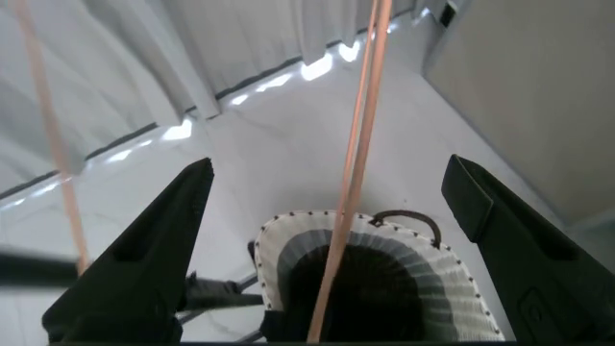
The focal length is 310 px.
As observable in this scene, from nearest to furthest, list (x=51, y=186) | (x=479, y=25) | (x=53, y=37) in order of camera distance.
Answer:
(x=53, y=37) → (x=479, y=25) → (x=51, y=186)

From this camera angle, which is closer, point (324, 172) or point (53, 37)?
point (53, 37)

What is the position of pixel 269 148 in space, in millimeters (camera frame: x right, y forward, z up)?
(-137, 1207, 98)

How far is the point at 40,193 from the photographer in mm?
1158

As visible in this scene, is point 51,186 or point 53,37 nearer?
point 53,37

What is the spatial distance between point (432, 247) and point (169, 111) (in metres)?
0.999

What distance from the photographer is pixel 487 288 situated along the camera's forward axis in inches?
39.26

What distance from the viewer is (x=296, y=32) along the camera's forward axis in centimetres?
118.8

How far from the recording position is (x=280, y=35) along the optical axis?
3.861ft

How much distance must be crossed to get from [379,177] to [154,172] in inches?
33.43

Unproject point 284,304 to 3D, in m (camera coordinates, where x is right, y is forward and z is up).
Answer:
(-0.044, 0.677, -0.285)

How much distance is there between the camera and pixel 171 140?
1.224 meters

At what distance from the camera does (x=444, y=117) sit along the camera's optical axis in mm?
1226

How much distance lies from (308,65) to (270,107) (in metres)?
0.251

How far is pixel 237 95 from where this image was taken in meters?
1.279

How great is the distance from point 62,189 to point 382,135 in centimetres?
123.7

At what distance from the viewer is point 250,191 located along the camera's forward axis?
1.148m

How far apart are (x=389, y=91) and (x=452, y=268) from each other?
83.6 cm

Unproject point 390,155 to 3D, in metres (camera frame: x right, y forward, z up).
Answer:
(0.324, 1.175, 0.070)

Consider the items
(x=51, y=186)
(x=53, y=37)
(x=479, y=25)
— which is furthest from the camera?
(x=51, y=186)

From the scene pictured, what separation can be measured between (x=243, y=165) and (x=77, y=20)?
64.5 centimetres

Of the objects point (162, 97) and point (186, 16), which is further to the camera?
point (162, 97)

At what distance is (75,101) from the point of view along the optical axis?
40.03 inches
